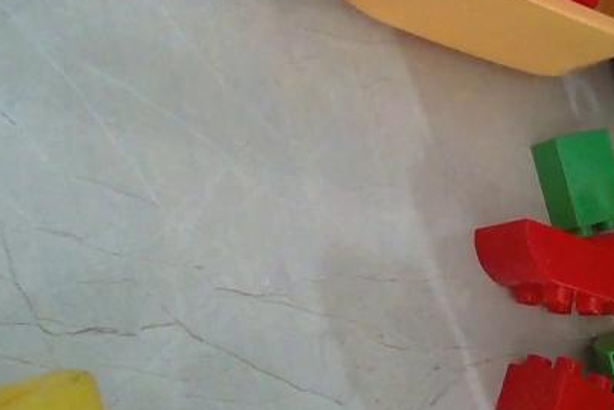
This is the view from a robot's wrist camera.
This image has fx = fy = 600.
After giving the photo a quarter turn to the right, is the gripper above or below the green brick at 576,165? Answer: above
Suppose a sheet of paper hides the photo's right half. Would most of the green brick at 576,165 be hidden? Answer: yes
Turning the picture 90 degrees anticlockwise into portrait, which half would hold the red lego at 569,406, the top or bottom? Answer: top
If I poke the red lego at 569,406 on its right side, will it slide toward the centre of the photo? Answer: yes
